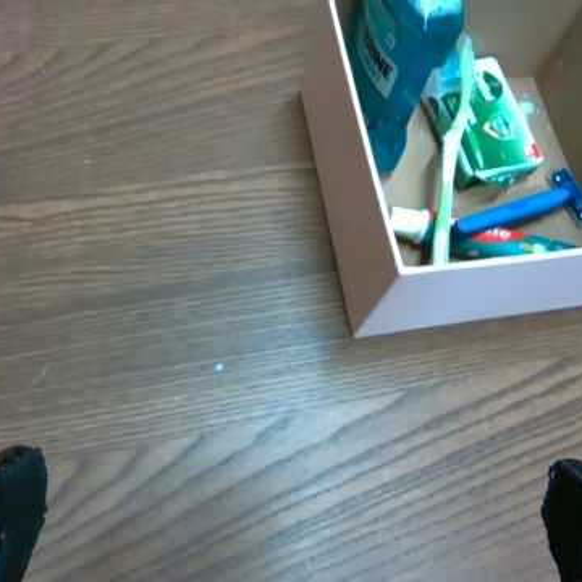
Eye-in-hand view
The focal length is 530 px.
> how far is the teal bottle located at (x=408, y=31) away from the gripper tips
~0.220 metres
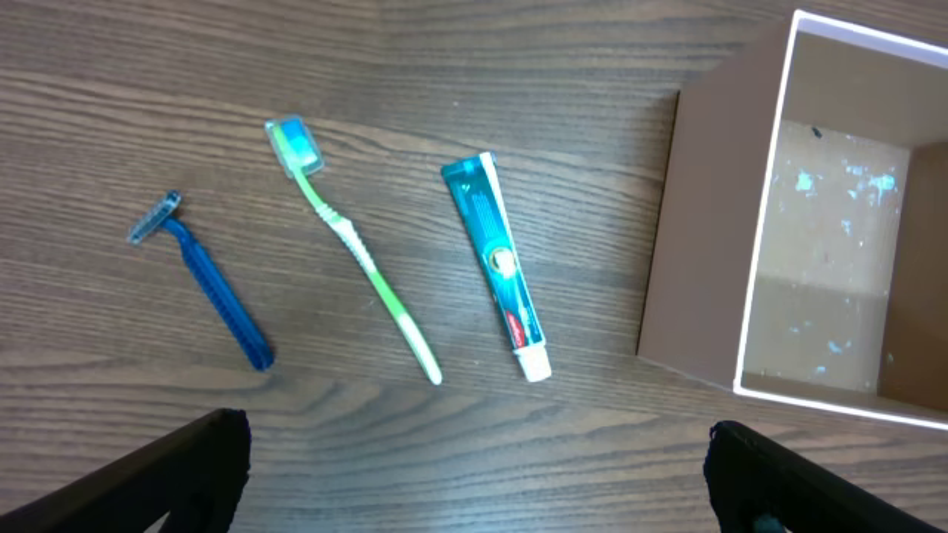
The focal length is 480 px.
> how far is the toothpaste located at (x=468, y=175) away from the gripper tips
~0.227 metres
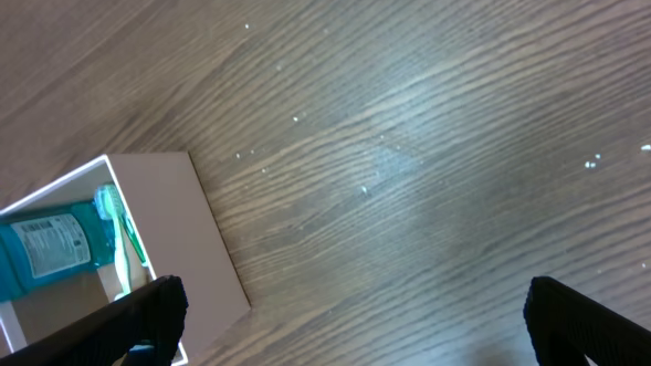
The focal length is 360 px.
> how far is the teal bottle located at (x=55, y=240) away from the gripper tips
~0.397 metres
